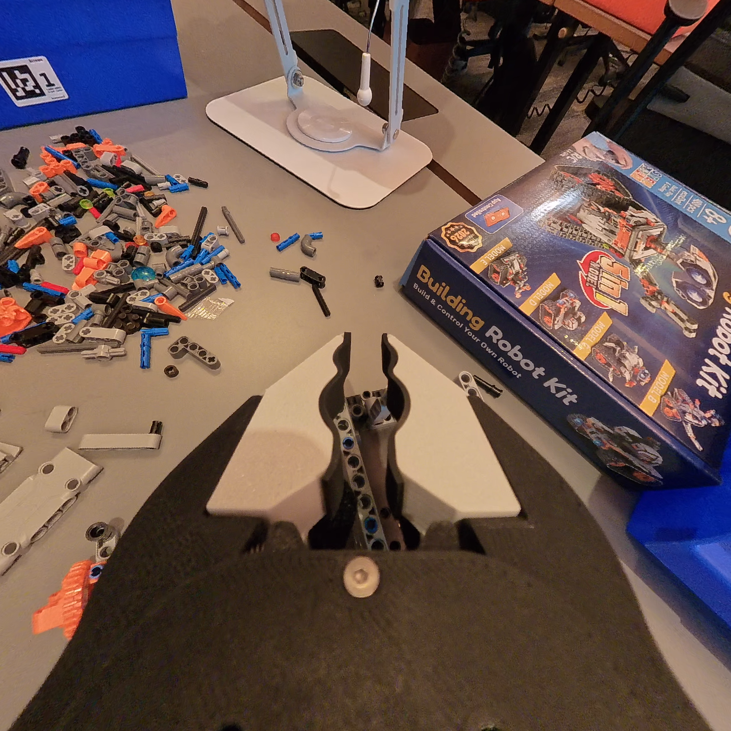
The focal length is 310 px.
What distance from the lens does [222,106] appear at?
0.34 meters

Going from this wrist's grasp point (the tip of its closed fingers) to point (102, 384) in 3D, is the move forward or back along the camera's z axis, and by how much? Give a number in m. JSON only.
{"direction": "forward", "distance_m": 0.039}

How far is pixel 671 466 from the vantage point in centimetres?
18.0

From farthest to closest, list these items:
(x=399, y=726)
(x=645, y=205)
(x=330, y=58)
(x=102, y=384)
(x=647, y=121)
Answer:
1. (x=647, y=121)
2. (x=330, y=58)
3. (x=645, y=205)
4. (x=102, y=384)
5. (x=399, y=726)

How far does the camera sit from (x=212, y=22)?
0.43m

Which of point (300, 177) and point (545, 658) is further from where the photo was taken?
point (300, 177)

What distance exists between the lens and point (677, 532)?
169mm

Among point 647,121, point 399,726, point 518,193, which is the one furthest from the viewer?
point 647,121

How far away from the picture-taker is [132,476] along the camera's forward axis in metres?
0.17

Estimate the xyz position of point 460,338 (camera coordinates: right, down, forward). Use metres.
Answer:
(0.076, -0.022, 0.245)

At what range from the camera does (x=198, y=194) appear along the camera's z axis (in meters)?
0.28

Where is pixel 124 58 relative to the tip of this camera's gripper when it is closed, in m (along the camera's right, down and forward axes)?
(-0.226, -0.272, 0.134)

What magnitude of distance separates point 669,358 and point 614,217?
0.14 metres

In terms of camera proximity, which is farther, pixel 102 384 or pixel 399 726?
pixel 102 384

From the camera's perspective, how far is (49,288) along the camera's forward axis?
0.686 ft

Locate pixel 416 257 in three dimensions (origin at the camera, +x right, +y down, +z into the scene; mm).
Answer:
(39, -82, 233)

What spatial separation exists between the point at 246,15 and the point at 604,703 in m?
0.75

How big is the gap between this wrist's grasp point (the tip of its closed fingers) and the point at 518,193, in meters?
0.21

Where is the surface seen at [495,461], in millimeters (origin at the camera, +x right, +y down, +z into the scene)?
(31, 23, 74)

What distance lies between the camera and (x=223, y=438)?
0.259 feet

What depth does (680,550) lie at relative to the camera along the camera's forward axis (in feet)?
0.53

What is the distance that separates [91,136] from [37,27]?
0.226ft

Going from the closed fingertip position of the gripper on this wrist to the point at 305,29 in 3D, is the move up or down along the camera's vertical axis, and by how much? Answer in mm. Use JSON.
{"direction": "up", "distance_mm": 511}

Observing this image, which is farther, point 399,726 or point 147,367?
point 147,367

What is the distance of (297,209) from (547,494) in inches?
12.07

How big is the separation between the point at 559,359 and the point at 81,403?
29.4cm

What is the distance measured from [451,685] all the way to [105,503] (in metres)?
0.20
